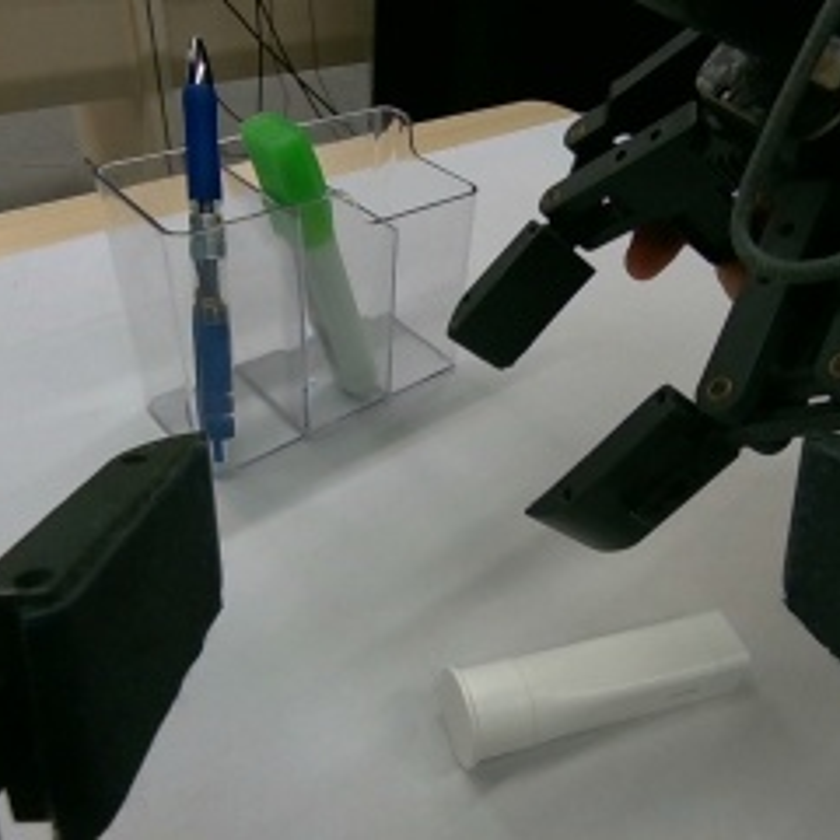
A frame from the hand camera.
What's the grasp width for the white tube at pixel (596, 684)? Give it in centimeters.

My estimate is 2.3 cm.

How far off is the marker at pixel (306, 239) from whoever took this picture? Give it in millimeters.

The camera is 251 mm from the marker at pixel (306, 239).

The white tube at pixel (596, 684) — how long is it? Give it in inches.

Somewhere around 3.6 in.

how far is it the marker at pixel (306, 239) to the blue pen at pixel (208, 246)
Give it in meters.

Just about 0.035 m.

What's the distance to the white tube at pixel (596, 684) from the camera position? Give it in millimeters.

Maybe 210 mm.

